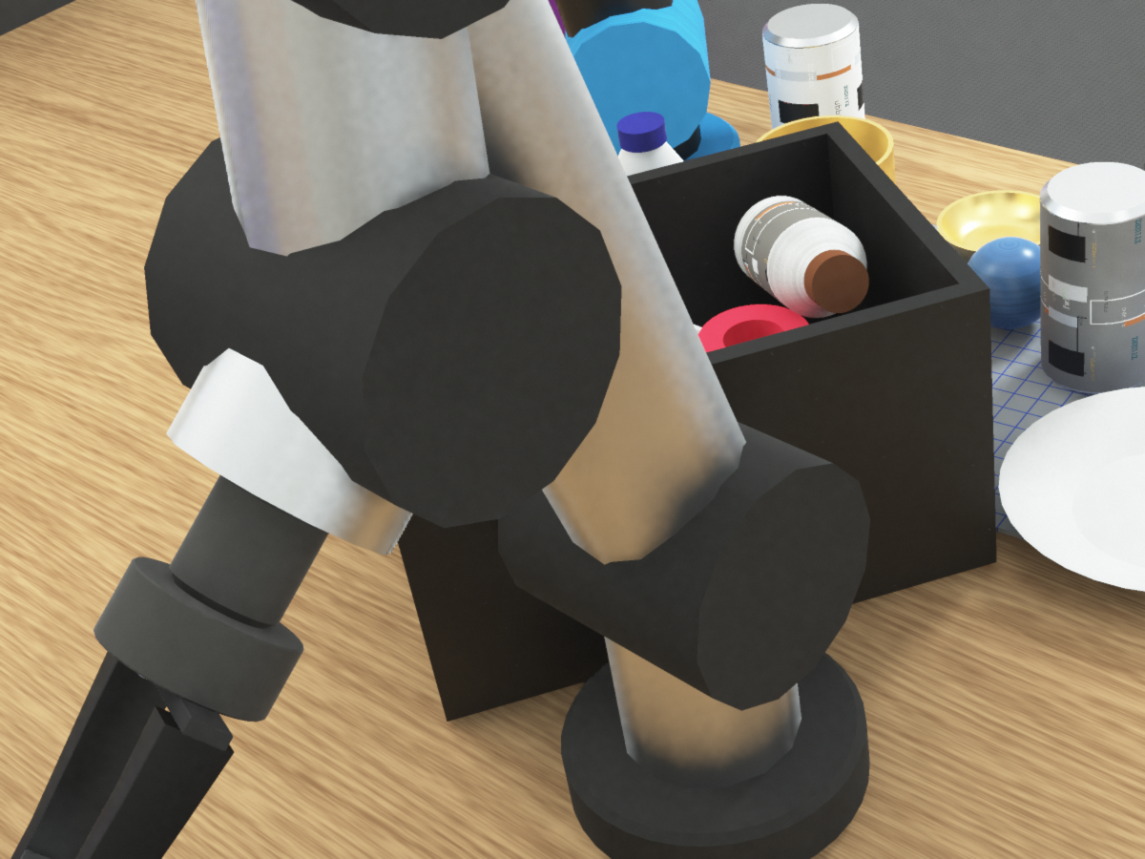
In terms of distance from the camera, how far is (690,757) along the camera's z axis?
80.3 cm

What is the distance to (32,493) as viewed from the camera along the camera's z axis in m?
1.151

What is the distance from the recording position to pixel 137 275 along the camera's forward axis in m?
1.367

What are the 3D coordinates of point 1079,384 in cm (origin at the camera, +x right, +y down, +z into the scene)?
(29.5, -2.6, 105.1)

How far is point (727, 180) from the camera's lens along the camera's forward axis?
100.8 centimetres

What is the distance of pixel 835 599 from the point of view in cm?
77.3

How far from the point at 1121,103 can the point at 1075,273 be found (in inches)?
73.26

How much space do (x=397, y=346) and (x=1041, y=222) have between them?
0.589 metres

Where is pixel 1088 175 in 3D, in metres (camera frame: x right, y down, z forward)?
(0.291, -0.144, 1.021)

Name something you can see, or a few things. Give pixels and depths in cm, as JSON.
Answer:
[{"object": "bottle", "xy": [801, 257], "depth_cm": 91.8}, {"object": "ball", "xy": [1010, 280], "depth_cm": 108.7}]

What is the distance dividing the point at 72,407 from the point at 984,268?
61.0 centimetres

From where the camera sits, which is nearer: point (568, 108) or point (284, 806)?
point (568, 108)

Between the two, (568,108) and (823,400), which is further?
(823,400)

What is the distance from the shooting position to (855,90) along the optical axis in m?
1.257

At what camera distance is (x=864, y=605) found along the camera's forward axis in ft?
3.103

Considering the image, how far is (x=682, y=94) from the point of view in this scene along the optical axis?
124.0 cm

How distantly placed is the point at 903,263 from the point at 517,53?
0.419 metres

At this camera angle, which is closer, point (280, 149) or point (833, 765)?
point (280, 149)
